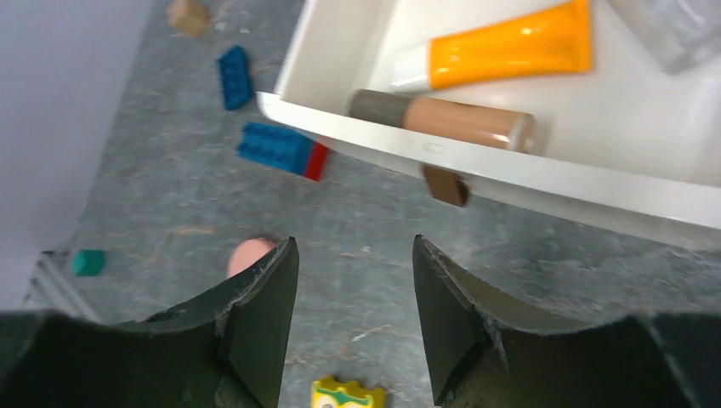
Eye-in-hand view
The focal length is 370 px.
gripper lateral delta to the wooden cube at (189, 17) (cm):
left 19.3
the blue brick at (236, 88) L/R of the jaws:
left
approach-axis distance from the gripper tips to the blue brick at (236, 88) (cm):
24.2
the wooden cube at (189, 17) observed depth (cm):
41.8
